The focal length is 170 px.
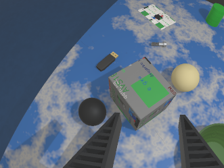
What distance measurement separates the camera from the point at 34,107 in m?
0.28

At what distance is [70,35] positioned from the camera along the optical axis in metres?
1.43

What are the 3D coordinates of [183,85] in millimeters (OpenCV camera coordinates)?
(115, 4, 256)

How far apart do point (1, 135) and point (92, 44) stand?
1.14 metres

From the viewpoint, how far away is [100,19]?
380 millimetres

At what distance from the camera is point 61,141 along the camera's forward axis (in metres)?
0.26

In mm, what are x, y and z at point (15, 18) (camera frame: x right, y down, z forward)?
(-1101, -684, 1600)

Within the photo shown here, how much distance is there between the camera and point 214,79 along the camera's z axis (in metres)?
0.30

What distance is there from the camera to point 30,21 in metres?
1.56

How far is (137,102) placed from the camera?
21.0 cm

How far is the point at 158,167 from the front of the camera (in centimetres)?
23.1

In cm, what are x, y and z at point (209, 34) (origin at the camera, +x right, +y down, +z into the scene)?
(23.6, -12.7, 35.8)

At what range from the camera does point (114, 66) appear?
1.041ft

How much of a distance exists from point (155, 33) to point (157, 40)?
0.02 metres
